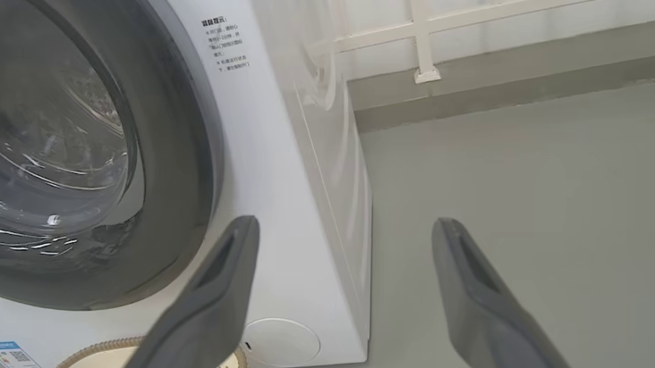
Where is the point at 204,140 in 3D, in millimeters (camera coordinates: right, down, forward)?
(-108, -38, 377)

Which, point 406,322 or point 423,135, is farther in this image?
point 423,135

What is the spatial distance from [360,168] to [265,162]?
36.5 centimetres

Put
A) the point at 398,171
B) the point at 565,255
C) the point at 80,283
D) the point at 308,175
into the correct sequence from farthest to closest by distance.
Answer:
the point at 398,171 → the point at 565,255 → the point at 80,283 → the point at 308,175

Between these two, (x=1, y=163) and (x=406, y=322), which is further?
(x=406, y=322)

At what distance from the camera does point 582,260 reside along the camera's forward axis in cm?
65.5

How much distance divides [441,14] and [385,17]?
143 millimetres

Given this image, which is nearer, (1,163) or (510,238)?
(1,163)

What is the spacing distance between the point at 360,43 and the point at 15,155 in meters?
0.830

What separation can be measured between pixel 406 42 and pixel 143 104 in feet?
3.026

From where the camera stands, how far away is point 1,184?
0.513 metres

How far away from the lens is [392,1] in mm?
1090

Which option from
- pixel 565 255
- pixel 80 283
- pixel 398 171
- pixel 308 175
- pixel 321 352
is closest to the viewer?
pixel 308 175

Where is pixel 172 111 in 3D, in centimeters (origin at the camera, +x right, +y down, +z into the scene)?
(-13.3, -6.2, 36.7)

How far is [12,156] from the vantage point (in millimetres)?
486

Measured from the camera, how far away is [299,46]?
0.474 m

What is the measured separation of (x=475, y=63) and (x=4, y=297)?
113.6 centimetres

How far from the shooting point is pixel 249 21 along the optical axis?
35.3cm

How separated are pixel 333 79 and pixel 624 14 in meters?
0.965

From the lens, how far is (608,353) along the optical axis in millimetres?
530

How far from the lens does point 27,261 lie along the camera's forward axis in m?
0.504

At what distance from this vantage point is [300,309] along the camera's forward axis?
0.537 m

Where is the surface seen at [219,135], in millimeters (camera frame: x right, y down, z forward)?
(-100, -45, 397)
